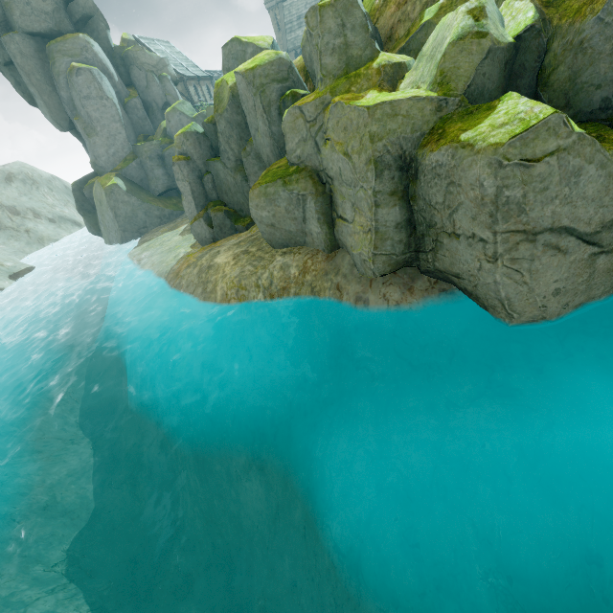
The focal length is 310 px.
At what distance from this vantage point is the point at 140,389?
14852 millimetres

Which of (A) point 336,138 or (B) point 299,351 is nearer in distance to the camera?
(A) point 336,138

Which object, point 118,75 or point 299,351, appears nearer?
point 299,351

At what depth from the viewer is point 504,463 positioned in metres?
6.14

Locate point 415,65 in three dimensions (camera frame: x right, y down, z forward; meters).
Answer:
(2.85, -6.31, 8.03)

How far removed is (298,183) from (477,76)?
561cm

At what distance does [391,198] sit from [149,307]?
14097 mm

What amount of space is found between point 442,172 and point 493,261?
216cm

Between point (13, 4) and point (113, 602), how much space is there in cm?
4287

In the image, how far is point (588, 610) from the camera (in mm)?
5828

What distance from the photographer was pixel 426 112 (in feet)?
22.2

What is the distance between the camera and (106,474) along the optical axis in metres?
15.2

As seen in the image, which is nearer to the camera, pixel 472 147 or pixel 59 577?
pixel 472 147

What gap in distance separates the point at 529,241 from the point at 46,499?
20080 millimetres

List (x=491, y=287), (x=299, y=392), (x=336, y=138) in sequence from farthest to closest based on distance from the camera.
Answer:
(x=299, y=392) > (x=336, y=138) > (x=491, y=287)

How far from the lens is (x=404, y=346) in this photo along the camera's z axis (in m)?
8.48

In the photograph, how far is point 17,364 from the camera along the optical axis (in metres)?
20.3

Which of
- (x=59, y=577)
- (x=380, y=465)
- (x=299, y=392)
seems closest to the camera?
(x=380, y=465)

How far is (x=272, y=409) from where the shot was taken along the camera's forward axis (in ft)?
36.4

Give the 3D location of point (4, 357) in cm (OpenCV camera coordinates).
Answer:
(-2041, 346, 2070)

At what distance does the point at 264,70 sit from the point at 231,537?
60.3 feet

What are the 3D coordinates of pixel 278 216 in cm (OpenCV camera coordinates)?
(-105, -333, 1139)

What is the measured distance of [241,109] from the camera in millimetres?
13891
